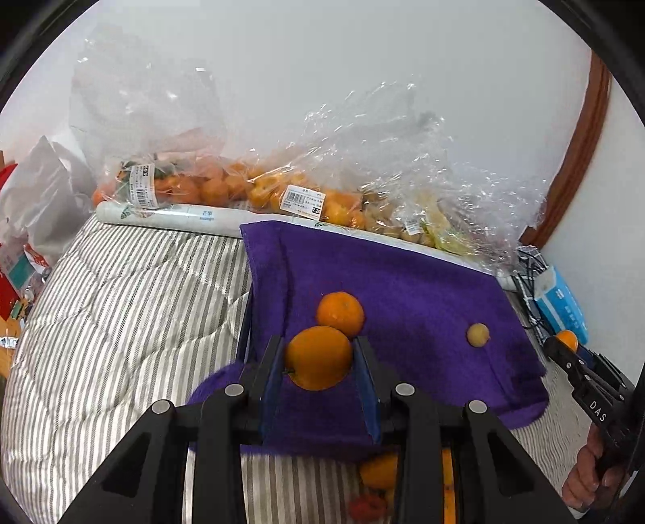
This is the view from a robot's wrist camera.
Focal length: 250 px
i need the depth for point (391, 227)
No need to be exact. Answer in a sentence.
It's about 323 mm away.
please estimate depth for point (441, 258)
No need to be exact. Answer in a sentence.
It's roughly 296 mm from the lens.
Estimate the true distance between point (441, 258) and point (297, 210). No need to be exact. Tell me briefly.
Approximately 200 mm.
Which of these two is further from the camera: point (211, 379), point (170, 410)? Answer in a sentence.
The more distant is point (211, 379).
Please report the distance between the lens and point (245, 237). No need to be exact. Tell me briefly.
About 221 mm.
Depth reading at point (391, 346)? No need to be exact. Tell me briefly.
Estimated at 221 mm.
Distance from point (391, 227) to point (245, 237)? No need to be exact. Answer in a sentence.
They're about 198 mm apart.
